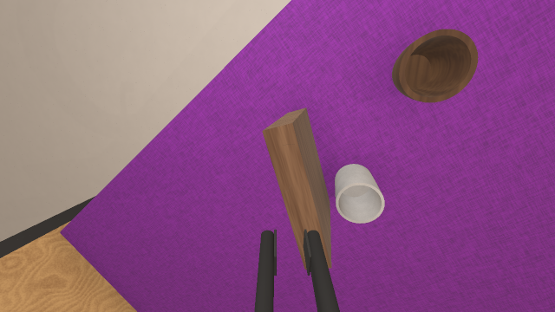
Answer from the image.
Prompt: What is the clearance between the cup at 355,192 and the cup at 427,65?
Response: 8.9 cm

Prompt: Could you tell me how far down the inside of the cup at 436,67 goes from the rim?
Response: 5.3 cm

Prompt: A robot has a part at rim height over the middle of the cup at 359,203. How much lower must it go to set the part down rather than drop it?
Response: 5.3 cm

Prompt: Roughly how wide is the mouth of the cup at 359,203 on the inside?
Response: 4.3 cm

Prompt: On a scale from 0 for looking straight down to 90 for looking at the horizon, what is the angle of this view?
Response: 22 degrees

